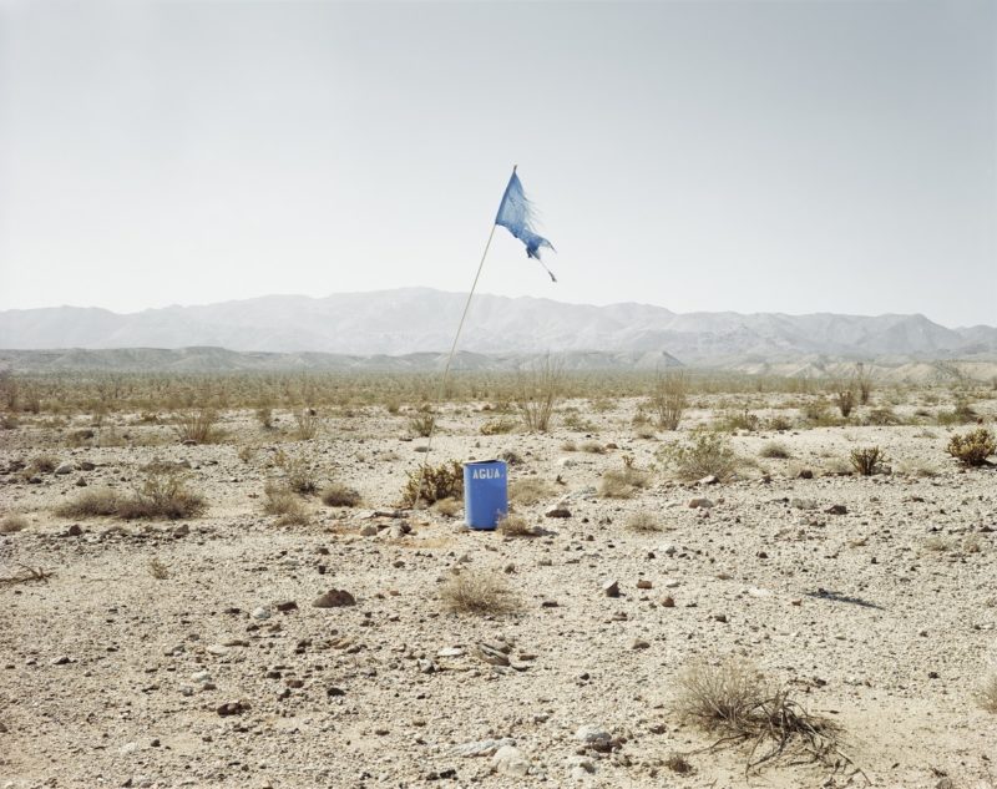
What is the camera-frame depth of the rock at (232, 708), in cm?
526.6
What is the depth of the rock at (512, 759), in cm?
455.1
